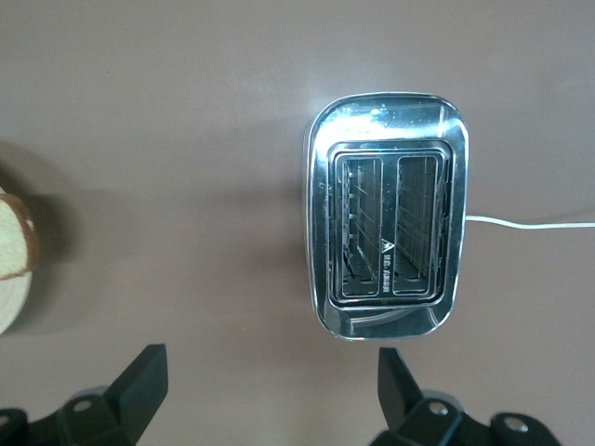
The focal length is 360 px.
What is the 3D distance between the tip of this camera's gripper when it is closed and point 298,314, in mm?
414

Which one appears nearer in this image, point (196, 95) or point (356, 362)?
point (196, 95)

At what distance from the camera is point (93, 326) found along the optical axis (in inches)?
22.19

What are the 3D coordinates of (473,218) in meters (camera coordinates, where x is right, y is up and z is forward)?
(0.261, 0.009, 0.538)

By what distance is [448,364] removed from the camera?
0.598 m

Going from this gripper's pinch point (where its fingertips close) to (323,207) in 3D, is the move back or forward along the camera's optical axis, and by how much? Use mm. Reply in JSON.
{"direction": "forward", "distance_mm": 184}

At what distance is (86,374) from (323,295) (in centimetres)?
46.4

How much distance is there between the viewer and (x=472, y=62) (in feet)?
1.604

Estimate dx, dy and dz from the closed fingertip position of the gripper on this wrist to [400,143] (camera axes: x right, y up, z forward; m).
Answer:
(0.104, 0.135, 0.169)

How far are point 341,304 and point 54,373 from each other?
516mm

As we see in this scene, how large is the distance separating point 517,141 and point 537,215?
11.8cm

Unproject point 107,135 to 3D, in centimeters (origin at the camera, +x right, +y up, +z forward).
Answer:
(-26.9, 12.5, 49.9)

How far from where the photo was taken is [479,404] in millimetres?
618

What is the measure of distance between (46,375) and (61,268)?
0.193 meters

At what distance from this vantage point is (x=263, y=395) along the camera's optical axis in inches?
23.68

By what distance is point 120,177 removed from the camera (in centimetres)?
51.3

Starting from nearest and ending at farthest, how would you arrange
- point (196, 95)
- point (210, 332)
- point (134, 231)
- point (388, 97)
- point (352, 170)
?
point (388, 97) → point (352, 170) → point (196, 95) → point (134, 231) → point (210, 332)

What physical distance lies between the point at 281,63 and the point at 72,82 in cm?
28.4

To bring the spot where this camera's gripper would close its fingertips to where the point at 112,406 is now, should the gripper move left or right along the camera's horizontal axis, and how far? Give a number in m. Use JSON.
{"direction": "left", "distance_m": 0.049}

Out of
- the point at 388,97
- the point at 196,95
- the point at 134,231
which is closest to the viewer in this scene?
the point at 388,97

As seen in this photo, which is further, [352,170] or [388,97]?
[352,170]

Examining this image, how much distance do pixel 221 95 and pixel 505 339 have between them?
587mm

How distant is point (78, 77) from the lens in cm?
48.1

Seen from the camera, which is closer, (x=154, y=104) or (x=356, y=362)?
(x=154, y=104)

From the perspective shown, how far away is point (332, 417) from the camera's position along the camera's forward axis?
24.24 inches

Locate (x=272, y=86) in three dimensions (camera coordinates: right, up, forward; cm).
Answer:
(-3.7, 18.8, 49.0)

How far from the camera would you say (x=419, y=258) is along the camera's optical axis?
0.392 meters
